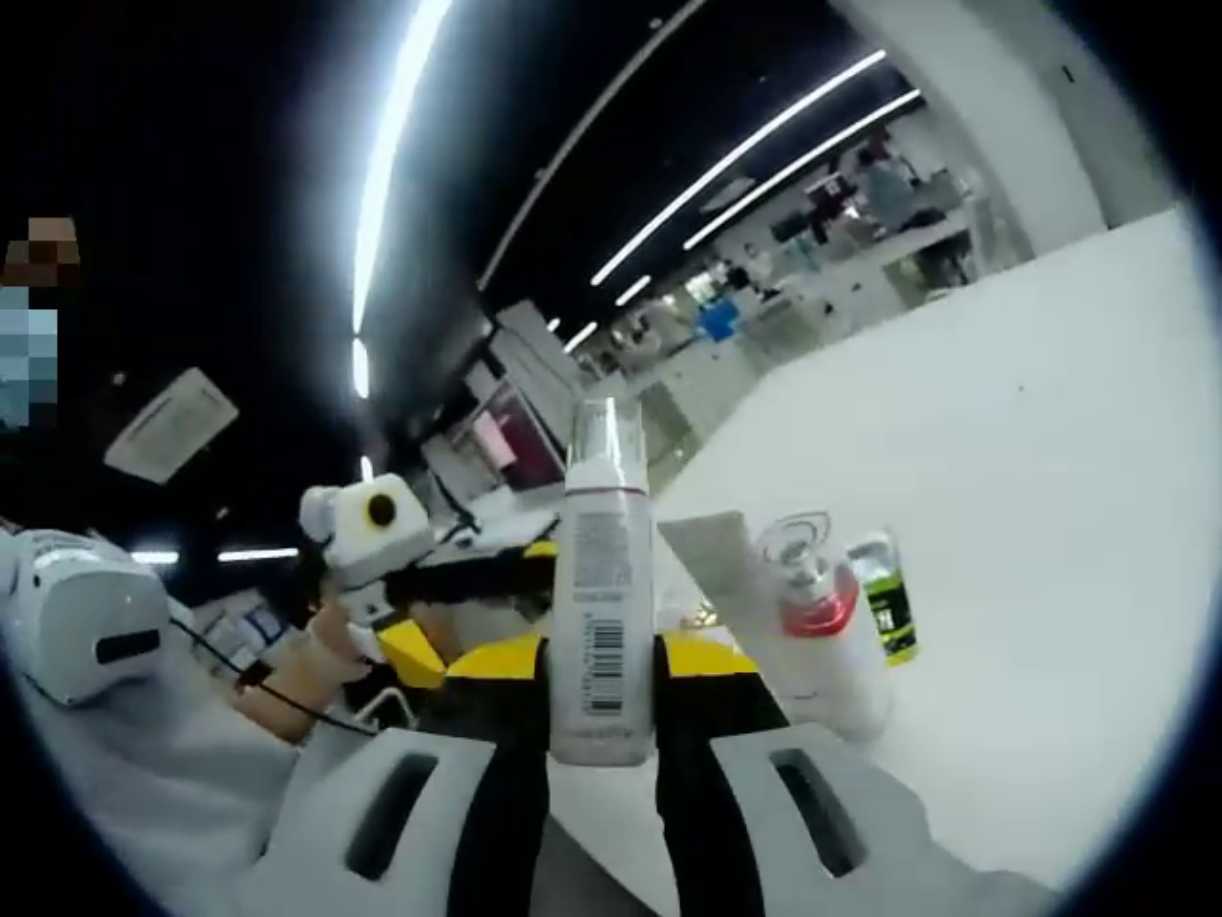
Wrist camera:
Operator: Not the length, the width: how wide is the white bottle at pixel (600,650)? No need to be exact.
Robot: It measures about 1 in.
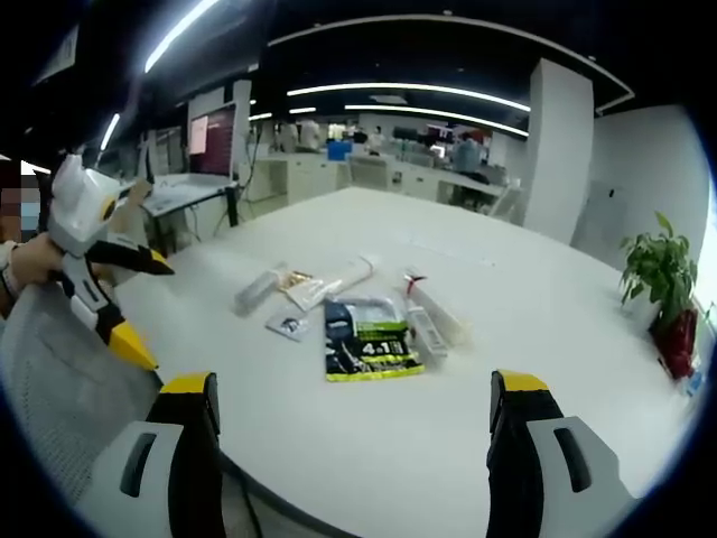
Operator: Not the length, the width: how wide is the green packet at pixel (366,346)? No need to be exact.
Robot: It measures about 4 in.
